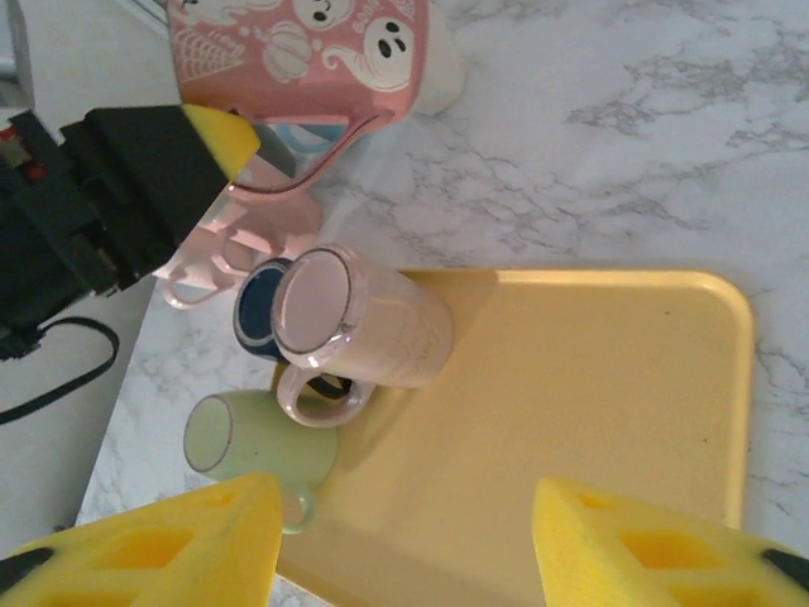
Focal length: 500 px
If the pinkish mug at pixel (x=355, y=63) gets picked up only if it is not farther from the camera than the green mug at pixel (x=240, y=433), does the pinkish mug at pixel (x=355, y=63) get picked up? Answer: yes
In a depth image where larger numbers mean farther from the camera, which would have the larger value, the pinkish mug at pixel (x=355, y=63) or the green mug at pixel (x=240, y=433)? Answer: the green mug
